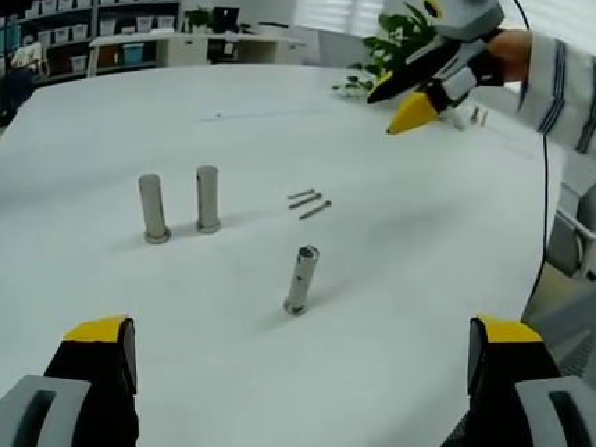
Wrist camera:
Question: Identify whichever of the point at <464, 253> and the point at <131, 54> lies farther from the camera. Return JSON.
Answer: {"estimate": "point at <131, 54>"}

Question: distance from camera to the point at <442, 178> in centimeters? Return JSON.
Answer: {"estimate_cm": 48.0}

Question: what depth is the point at <275, 74> at
In centimeters, please. Return JSON.
Answer: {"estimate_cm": 96.2}

